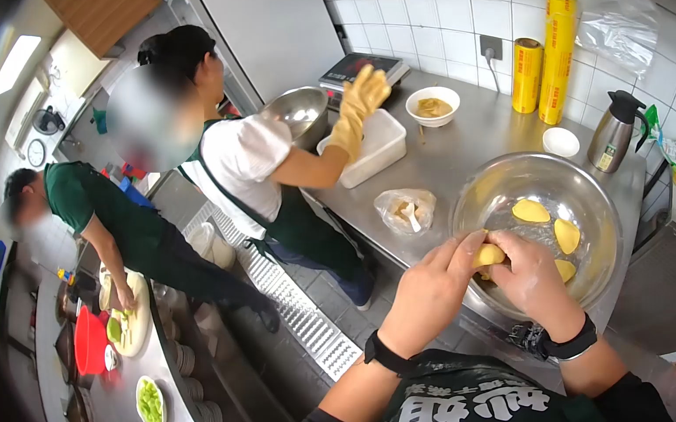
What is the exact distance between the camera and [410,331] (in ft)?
0.819

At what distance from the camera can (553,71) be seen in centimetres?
51.3

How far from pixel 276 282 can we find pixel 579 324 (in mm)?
1737

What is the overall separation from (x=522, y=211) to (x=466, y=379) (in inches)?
18.73

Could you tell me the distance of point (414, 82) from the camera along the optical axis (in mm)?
1038

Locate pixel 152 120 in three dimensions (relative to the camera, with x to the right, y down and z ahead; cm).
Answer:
(-45.8, -20.5, 51.2)

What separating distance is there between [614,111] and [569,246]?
0.403 meters

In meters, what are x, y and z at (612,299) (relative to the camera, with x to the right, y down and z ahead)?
(0.615, 0.224, 0.352)

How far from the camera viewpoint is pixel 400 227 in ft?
2.170

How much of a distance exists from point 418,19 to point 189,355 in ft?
6.180

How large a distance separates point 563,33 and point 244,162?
86.3cm

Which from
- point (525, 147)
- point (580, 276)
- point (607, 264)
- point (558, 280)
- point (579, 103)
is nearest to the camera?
point (558, 280)

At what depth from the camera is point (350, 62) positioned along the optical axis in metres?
1.093

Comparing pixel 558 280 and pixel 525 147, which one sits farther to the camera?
pixel 525 147

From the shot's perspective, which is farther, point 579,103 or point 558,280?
point 579,103

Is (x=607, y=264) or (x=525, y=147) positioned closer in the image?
(x=607, y=264)

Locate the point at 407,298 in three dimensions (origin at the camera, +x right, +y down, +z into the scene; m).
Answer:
(0.071, 0.093, 0.268)

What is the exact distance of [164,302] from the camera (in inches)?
56.55

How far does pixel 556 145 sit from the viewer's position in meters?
0.567

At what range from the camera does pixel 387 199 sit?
26.34 inches

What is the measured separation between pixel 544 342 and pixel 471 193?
0.395m

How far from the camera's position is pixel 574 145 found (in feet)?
1.758

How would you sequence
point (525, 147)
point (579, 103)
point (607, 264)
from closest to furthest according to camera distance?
1. point (607, 264)
2. point (579, 103)
3. point (525, 147)
